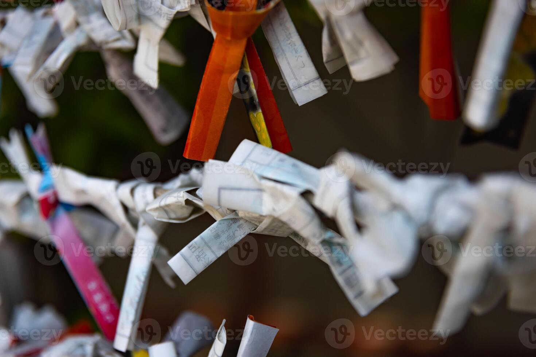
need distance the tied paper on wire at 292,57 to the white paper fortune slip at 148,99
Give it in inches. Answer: 4.7 inches.
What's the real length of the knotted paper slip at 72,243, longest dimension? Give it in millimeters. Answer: 113 millimeters.
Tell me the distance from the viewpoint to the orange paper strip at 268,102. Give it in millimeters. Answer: 305 millimeters.
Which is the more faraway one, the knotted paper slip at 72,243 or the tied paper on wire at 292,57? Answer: The knotted paper slip.
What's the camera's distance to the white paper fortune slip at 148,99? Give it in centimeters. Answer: 39.4 centimeters.
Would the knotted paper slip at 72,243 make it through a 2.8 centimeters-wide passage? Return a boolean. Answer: True
